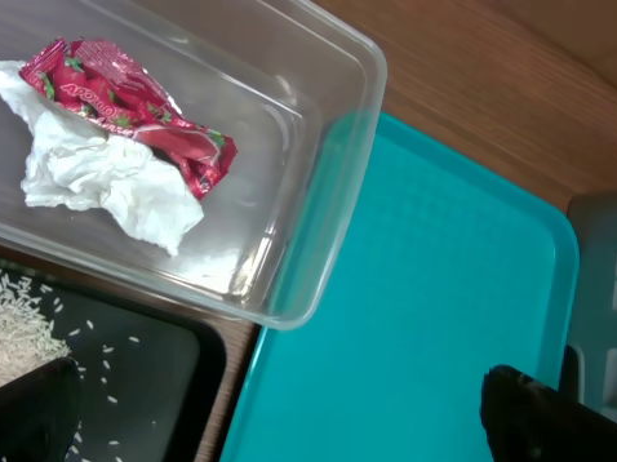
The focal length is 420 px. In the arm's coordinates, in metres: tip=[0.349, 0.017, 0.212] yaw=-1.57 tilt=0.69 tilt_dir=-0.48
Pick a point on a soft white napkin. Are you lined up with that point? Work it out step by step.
Soft white napkin: at (109, 194)
Spot straight below the gripper: (170, 321)
Gap right in the picture ≈ -0.046 m
Gap up in the picture ≈ 0.081 m
Picture right, in the arm's axes = (cos(yaw), sin(yaw)) = (cos(-1.57), sin(-1.57)) = (0.001, -1.000)
Picture up, in the arm's axes = (-sin(yaw), cos(yaw)) = (1.000, 0.001)
Move = gap right * picture right + gap up * picture up = -0.046 * (0.001, -1.000) + 0.081 * (1.000, 0.001) = (0.081, 0.046) m
New position = tip + move = (0.349, 0.017) + (0.081, 0.046) = (0.430, 0.063) m
Distance to move = sqrt(0.081^2 + 0.046^2) = 0.093 m
Lined up (within 0.02 m)? 0.093 >= 0.02, so no
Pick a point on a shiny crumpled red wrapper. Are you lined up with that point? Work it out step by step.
Shiny crumpled red wrapper: at (128, 110)
Spot straight below the gripper: (170, 321)
Gap right in the picture ≈ -0.038 m
Gap up in the picture ≈ 0.133 m
Picture right, in the arm's axes = (cos(yaw), sin(yaw)) = (cos(-1.57), sin(-1.57)) = (0.001, -1.000)
Picture up, in the arm's axes = (-sin(yaw), cos(yaw)) = (1.000, 0.001)
Move = gap right * picture right + gap up * picture up = -0.038 * (0.001, -1.000) + 0.133 * (1.000, 0.001) = (0.133, 0.038) m
New position = tip + move = (0.349, 0.017) + (0.133, 0.038) = (0.482, 0.055) m
Distance to move = sqrt(0.133^2 + 0.038^2) = 0.138 m
Lined up (within 0.02 m)? 0.138 >= 0.02, so no
